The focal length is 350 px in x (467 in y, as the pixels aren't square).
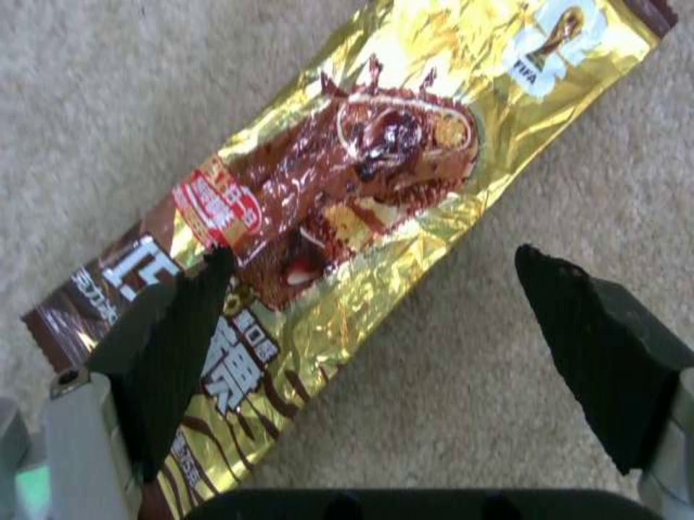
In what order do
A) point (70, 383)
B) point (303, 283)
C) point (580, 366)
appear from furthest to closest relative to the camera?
point (303, 283), point (580, 366), point (70, 383)

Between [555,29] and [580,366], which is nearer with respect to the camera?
[580,366]

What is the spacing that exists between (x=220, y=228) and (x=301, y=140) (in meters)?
0.034

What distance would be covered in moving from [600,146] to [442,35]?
0.213 feet

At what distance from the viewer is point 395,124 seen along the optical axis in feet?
0.390

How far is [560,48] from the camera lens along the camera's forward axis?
0.123m

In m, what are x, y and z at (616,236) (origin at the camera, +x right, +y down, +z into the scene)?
(0.095, -0.007, 0.124)

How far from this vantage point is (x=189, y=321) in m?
0.090

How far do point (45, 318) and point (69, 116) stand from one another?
5.1 centimetres

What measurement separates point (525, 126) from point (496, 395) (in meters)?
0.069

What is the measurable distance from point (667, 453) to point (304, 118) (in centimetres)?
11.2

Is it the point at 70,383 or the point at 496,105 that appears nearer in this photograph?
the point at 70,383

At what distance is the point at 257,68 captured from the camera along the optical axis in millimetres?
126

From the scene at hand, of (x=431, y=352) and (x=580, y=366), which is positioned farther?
(x=431, y=352)

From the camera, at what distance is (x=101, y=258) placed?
0.357 ft

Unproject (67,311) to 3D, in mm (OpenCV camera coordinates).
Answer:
(-85, 11, 105)

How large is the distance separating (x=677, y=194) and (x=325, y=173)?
0.125 metres

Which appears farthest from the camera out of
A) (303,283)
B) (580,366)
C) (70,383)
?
(303,283)

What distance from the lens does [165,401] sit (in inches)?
3.16

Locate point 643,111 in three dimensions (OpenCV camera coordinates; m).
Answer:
(0.108, -0.041, 0.128)

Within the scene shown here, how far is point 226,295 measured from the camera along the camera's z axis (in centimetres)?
11.0

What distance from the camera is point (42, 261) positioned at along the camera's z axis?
111 mm

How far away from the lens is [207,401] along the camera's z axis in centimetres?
10.6
